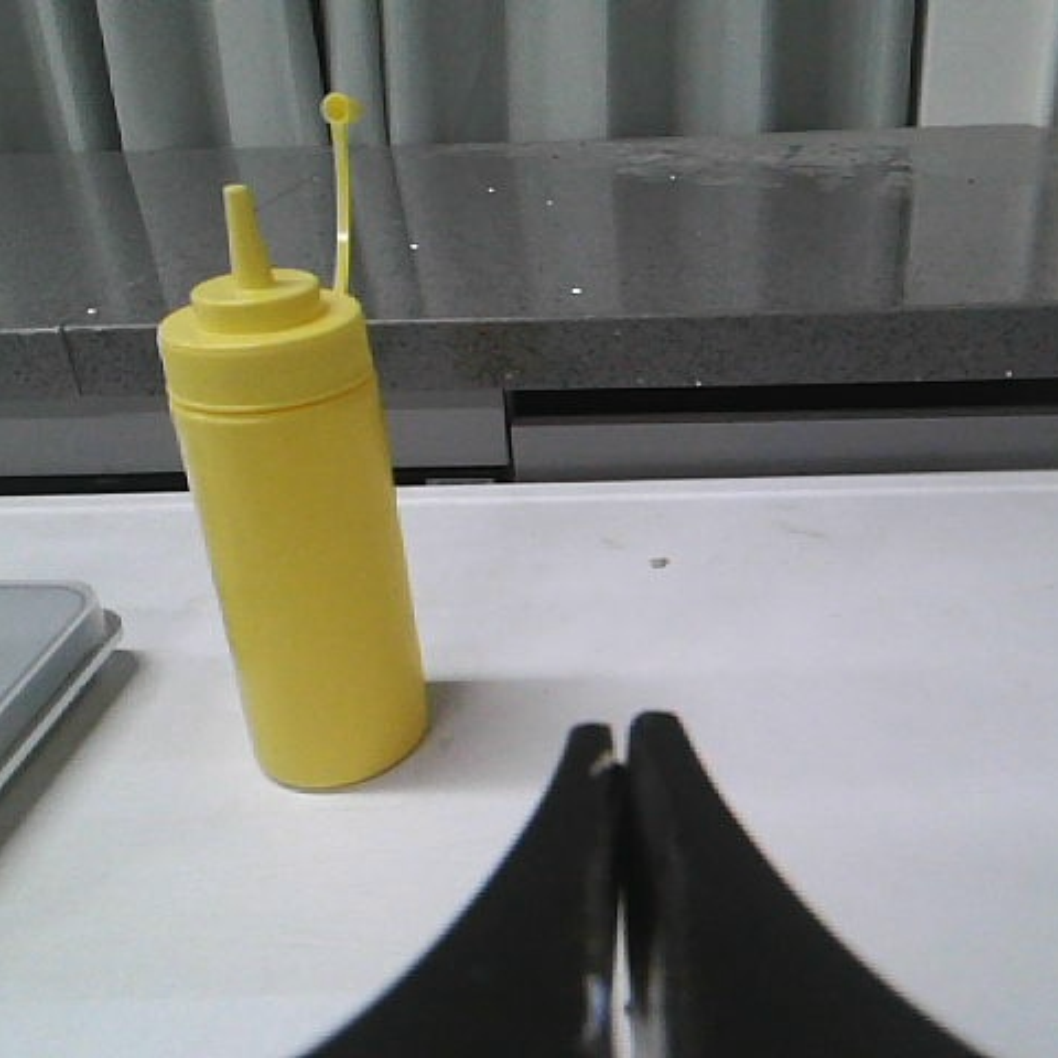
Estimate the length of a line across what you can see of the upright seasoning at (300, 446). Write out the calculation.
Real span ≈ 6.0 cm
Edge pixels: (184, 460), (386, 436)
Apparent span = sqrt((386 - 184)^2 + (460 - 436)^2) = 203 px
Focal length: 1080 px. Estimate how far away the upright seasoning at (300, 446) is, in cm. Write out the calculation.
Distance from the camera = focal length * real span / apparent span = 1080 * 6.0 / 203 = 31.9 cm
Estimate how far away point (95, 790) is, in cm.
38.6
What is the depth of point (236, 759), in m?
0.40
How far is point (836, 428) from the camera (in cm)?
59.6
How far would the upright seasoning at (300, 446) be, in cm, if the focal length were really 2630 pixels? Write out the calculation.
Distance from the camera = focal length * real span / apparent span = 2630 * 6.0 / 203 = 77.7 cm
